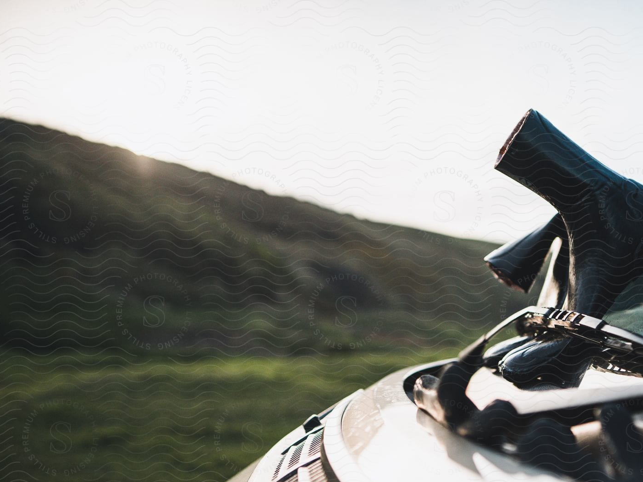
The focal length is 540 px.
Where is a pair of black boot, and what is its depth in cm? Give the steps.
Position in the image: (585, 251)
Endpoints: (556, 384), (585, 152)
Apparent size = sqrt((585 - 556)^2 + (384 - 152)^2) = 234 px
Physical size: about 28.4 cm
Depth = focal length * physical size / apparent size = 540 * 28.4 / 234 = 65.5 cm
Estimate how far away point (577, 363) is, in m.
0.61
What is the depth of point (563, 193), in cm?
66.5
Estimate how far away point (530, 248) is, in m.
0.79
